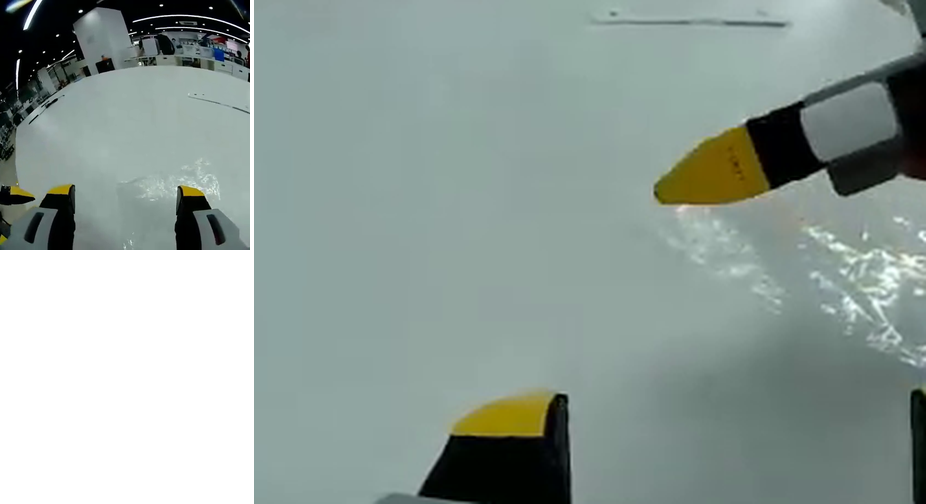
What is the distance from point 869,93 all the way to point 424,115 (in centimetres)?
33.8

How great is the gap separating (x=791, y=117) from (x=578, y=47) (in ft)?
1.223

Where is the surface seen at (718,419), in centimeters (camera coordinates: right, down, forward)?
(5.4, 7.8, 20.0)

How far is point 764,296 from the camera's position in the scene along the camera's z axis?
24.8 cm

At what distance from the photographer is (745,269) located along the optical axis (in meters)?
0.262

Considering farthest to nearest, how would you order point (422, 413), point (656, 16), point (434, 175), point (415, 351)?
point (656, 16)
point (434, 175)
point (415, 351)
point (422, 413)

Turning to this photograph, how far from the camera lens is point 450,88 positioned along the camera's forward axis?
396mm

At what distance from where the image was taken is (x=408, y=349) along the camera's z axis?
0.223 meters

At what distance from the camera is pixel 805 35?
55.8 centimetres

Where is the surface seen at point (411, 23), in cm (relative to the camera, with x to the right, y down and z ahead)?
(-24.8, -26.8, 51.3)

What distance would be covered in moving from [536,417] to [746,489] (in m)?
0.124

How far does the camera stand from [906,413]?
0.625 feet

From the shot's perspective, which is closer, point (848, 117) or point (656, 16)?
point (848, 117)

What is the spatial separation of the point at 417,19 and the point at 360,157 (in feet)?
0.984

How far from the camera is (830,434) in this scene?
0.620 ft

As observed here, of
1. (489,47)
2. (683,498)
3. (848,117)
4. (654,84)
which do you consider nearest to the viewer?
(848,117)

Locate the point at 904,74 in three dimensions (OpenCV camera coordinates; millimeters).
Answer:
(115, -66, 135)

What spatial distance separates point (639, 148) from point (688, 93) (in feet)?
0.353

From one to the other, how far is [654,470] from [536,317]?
0.313 feet

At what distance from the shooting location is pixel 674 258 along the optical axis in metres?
0.269

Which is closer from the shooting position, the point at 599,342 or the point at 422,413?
the point at 422,413

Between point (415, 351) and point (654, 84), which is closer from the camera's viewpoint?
point (415, 351)

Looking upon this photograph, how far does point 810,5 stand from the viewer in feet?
2.265
